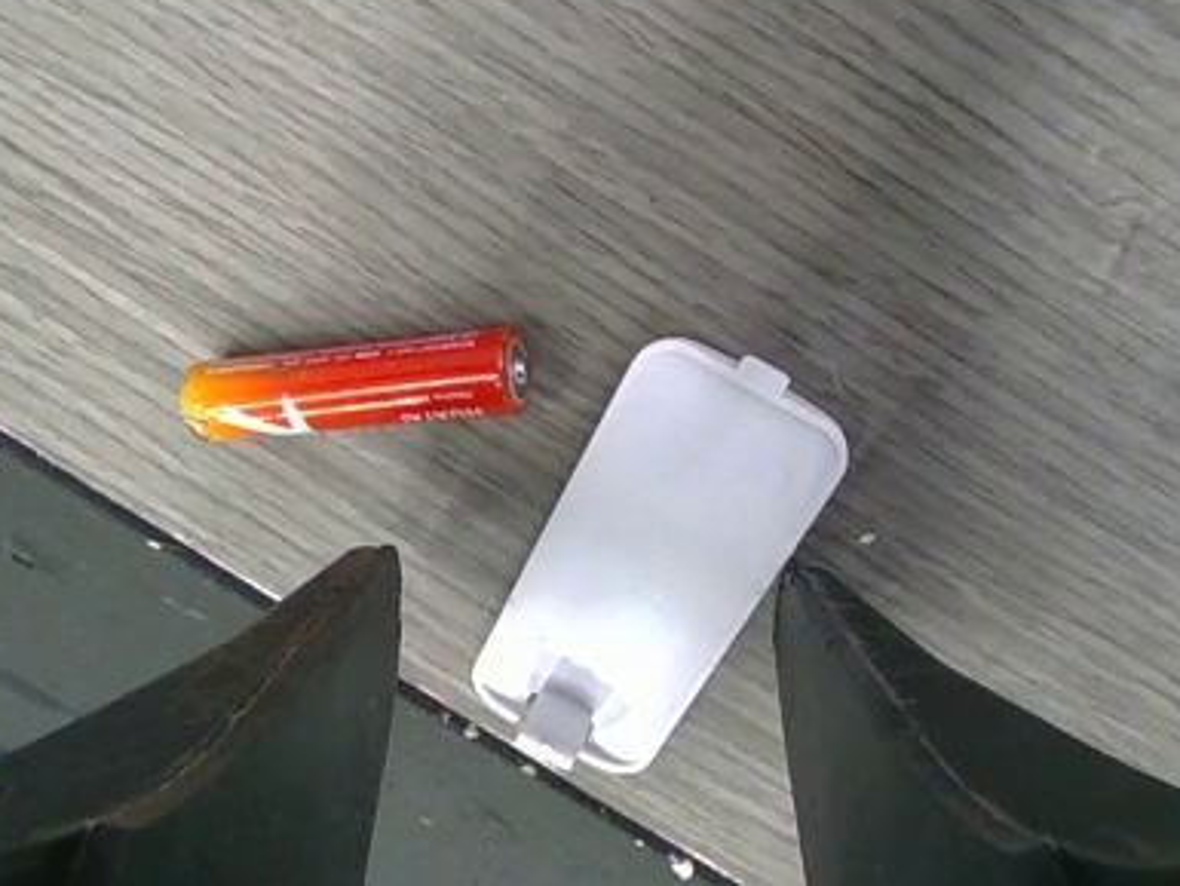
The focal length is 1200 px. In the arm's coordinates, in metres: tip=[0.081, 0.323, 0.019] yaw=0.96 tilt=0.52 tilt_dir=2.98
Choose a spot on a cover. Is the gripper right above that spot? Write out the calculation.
Cover: pixel (663, 547)
Spot straight below the gripper: (592, 572)
Offset right in the image: about 0.009 m
Offset up in the image: about 0.005 m
Image right, in the arm's axes = (cos(yaw), sin(yaw)) = (cos(0.96), sin(0.96)) = (0.574, 0.819)
Image up, in the arm's axes = (-sin(yaw), cos(yaw)) = (-0.819, 0.574)
Move = offset right * image right + offset up * image up = 0.009 * (0.574, 0.819) + 0.005 * (-0.819, 0.574) = (0.001, 0.010) m
Goal = tip + move = (0.081, 0.323) + (0.001, 0.010) = (0.082, 0.333) m
Length of the move = sqrt(0.001^2 + 0.010^2) = 0.010 m
Lined up (within 0.02 m)? 0.010 < 0.02, so yes
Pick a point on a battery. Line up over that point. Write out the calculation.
Battery: pixel (357, 378)
Spot straight below the gripper: (592, 572)
Offset right in the image: about -0.027 m
Offset up in the image: about 0.028 m
Image right, in the arm's axes = (cos(yaw), sin(yaw)) = (cos(0.96), sin(0.96)) = (0.574, 0.819)
Image up, in the arm's axes = (-sin(yaw), cos(yaw)) = (-0.819, 0.574)
Move = offset right * image right + offset up * image up = -0.027 * (0.574, 0.819) + 0.028 * (-0.819, 0.574) = (-0.038, -0.006) m
Goal = tip + move = (0.081, 0.323) + (-0.038, -0.006) = (0.043, 0.317) m
Length of the move = sqrt((-0.038)^2 + (-0.006)^2) = 0.038 m
Lined up before the move (within 0.02 m)? 0.038 >= 0.02, so no
